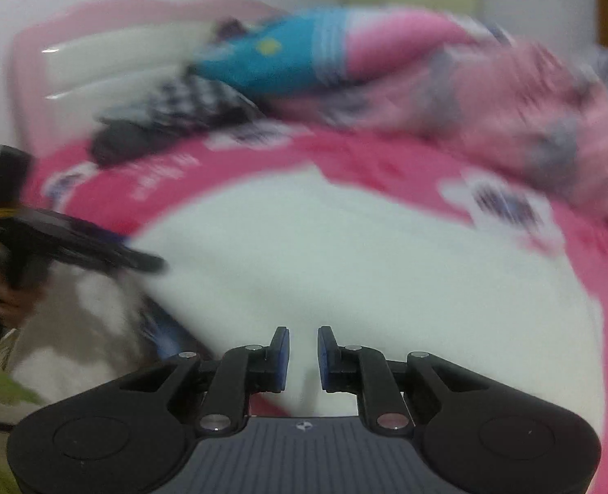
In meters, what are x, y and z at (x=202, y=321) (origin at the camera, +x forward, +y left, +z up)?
(0.225, 0.079, -0.057)

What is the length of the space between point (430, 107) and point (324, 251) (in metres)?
0.550

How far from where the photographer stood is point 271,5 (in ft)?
4.347

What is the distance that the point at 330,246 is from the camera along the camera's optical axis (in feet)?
0.854

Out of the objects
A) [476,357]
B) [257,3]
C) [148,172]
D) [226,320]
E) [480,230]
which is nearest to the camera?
[476,357]

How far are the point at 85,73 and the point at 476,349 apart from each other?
4.065 ft

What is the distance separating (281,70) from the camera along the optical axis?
706mm

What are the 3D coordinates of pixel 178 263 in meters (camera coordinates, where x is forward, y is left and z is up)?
(0.260, 0.113, -0.014)

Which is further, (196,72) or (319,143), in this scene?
(196,72)

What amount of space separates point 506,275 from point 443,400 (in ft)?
0.727

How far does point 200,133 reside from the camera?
0.735m

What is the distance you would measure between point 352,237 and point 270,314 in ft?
0.344

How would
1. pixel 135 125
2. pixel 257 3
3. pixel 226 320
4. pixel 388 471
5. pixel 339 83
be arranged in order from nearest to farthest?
pixel 388 471
pixel 226 320
pixel 135 125
pixel 339 83
pixel 257 3

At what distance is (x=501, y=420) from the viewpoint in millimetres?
48

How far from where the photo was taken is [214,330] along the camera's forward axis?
217 mm

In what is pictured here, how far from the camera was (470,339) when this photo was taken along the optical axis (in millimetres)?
180

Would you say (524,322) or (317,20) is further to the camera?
(317,20)

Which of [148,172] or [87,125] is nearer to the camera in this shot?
[148,172]

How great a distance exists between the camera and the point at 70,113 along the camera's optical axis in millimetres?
737

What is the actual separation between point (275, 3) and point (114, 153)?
147.3cm

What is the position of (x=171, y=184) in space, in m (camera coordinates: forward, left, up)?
(0.455, 0.214, 0.104)

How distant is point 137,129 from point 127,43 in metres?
0.588

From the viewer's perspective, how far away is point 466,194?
0.459 metres
